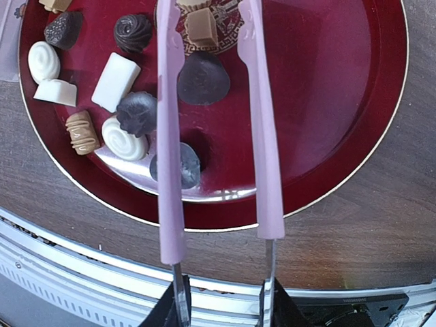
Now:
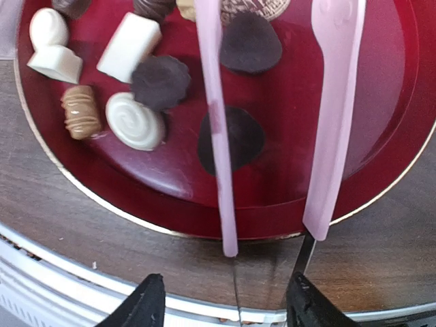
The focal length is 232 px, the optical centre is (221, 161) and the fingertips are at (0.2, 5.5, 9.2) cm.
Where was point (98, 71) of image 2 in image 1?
[92, 102]
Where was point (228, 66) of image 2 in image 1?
[188, 102]
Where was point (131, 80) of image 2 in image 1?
[118, 112]
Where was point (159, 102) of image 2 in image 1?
[140, 129]
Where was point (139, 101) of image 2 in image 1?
[125, 129]
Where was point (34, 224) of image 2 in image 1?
[49, 217]
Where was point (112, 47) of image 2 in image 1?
[101, 83]
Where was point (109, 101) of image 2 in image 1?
[103, 125]
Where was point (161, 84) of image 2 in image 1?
[140, 115]
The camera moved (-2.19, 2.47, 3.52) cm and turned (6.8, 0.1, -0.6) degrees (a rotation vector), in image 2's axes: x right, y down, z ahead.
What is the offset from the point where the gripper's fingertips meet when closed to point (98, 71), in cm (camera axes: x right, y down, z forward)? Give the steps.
Match in image 1: (92, 102)
Lens distortion: too large to triangulate
Estimated depth ≈ 12.3 cm
Right of the camera ≈ -7.7 cm
Down from the camera ≈ -5.6 cm
Offset = (right, down, depth) − fingertips = (-7.7, -5.6, 12.3) − (0.2, 5.5, 9.2) = (-7.9, -11.1, 3.1) cm
Between the fingers? no
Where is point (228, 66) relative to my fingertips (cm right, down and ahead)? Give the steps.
Match in image 1: (188, 102)
Lens distortion: small
Without the rotation = (188, 102) rotated by (-6.8, -0.1, 0.6) degrees = (189, 130)
Shift in y = 130 − 66 = 64 px
Pixels from centre = 130 − 161 = -31 px
Depth = (focal length × move down − pixels from centre × move ahead) / shift = (232 × 2.47 − (-31) × 3.52) / 64 = (573.04 − (-109.12)) / 64 = 682.16 / 64 = 10.7 cm
Right of the camera ≈ 0.3 cm
Down from the camera ≈ -4.7 cm
Offset = (right, down, depth) − fingertips = (0.3, -4.7, 10.7) − (0.2, 5.5, 9.2) = (0.1, -10.2, 1.5) cm
Between the fingers? no
